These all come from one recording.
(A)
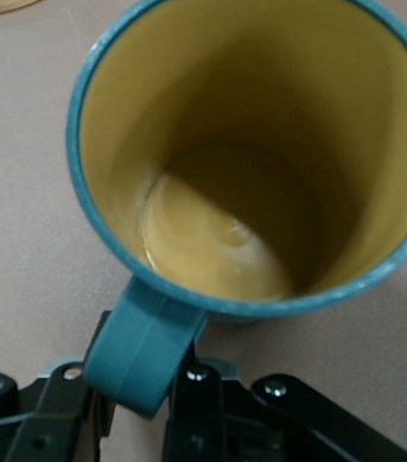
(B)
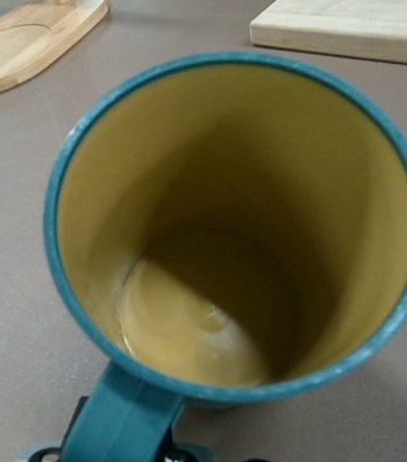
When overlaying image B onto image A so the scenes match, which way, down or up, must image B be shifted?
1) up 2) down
1
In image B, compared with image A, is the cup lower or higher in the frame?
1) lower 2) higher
1
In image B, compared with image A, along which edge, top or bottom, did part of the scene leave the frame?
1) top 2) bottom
2
